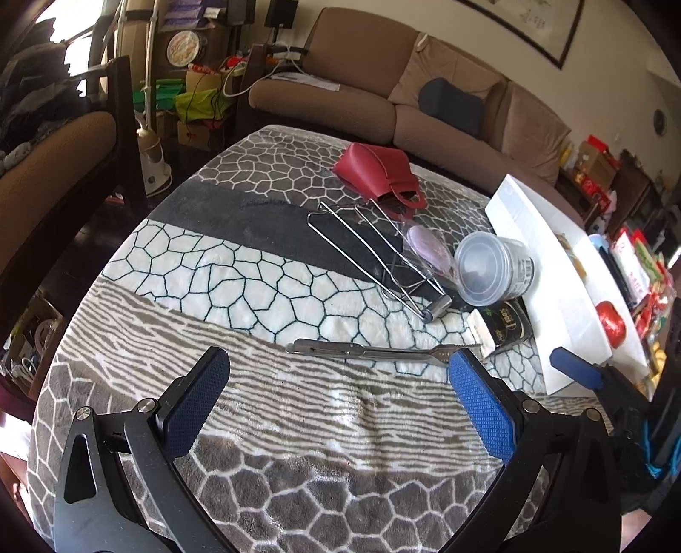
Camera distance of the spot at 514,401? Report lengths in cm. The depth is 6.6 centimeters.
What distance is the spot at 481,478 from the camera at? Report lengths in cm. About 15.3 centimeters.
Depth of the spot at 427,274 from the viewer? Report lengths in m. I'd estimate 0.295 meters.
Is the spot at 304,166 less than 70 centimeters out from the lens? yes
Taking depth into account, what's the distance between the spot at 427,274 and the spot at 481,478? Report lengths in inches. About 9.1 inches.
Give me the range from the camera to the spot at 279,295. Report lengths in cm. Close to 22.9 centimeters.
